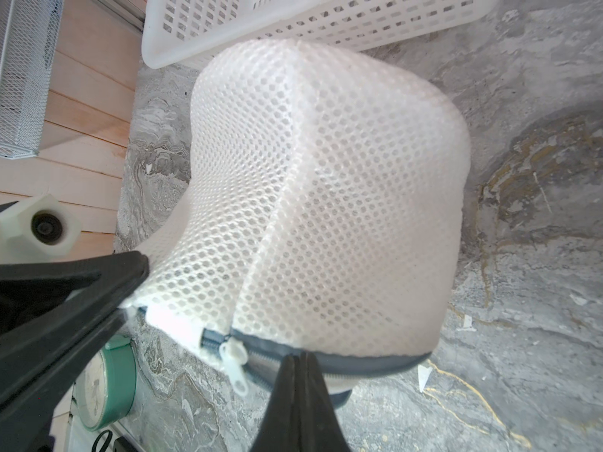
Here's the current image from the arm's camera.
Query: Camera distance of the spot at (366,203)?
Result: Around 103 mm.
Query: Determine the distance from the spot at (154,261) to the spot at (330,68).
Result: ~104 mm
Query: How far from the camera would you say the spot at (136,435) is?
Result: The camera is 385 mm from the spot at (136,435).
